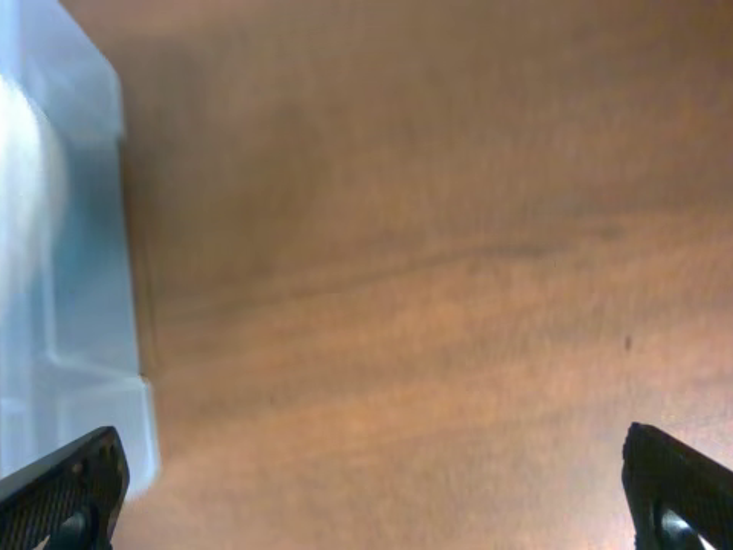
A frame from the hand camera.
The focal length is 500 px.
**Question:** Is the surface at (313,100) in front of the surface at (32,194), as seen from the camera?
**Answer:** no

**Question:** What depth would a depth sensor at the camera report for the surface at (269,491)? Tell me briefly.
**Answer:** The surface at (269,491) sits 0.325 m from the camera.

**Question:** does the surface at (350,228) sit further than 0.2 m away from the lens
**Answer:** yes

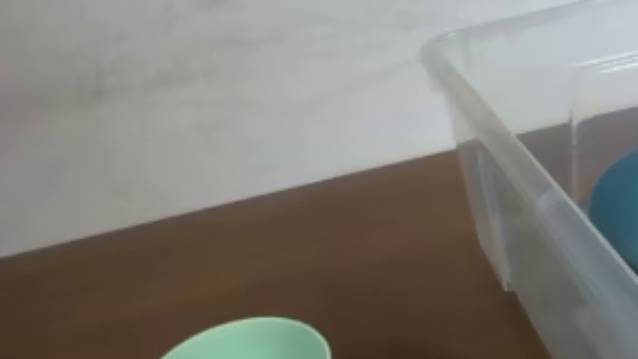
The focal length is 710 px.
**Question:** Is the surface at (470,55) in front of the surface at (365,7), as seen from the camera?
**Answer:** yes

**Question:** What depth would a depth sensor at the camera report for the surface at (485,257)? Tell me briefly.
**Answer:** The surface at (485,257) sits 0.462 m from the camera.

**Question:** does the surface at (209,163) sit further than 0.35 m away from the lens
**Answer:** yes

